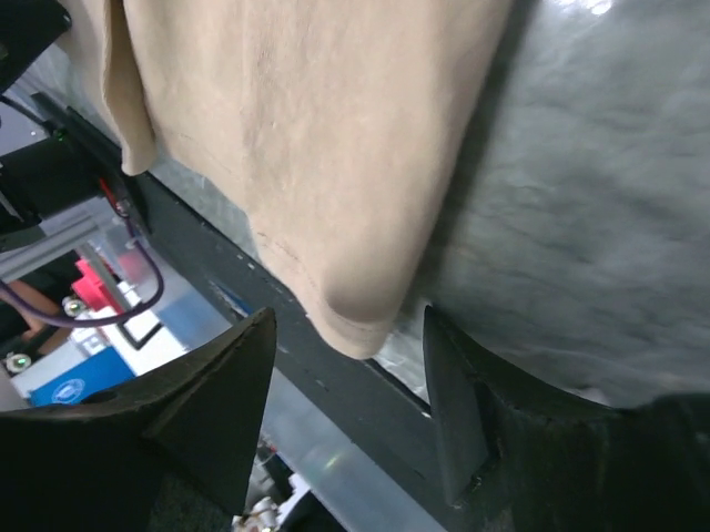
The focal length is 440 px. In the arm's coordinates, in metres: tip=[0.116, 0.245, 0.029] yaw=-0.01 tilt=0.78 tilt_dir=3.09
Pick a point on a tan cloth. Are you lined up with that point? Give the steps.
Tan cloth: at (322, 111)
Where the gripper would land if lowered straight down: (350, 316)
Error right in the image ≈ -0.021 m
Error up in the image ≈ 0.063 m
Image right, in the arm's axes = (cos(yaw), sin(yaw)) = (cos(-0.01), sin(-0.01)) = (1.000, -0.010)
Image up, in the arm's axes = (-sin(yaw), cos(yaw)) = (0.010, 1.000)
Move = error right * image right + error up * image up = -0.021 * (1.000, -0.010) + 0.063 * (0.010, 1.000) = (-0.020, 0.063) m
Goal = tip + move = (0.116, 0.245) + (-0.020, 0.063) = (0.096, 0.308) m
Distance to move = sqrt((-0.020)^2 + 0.063^2) = 0.066 m
Lined up (within 0.02 m)? 0.066 >= 0.02, so no
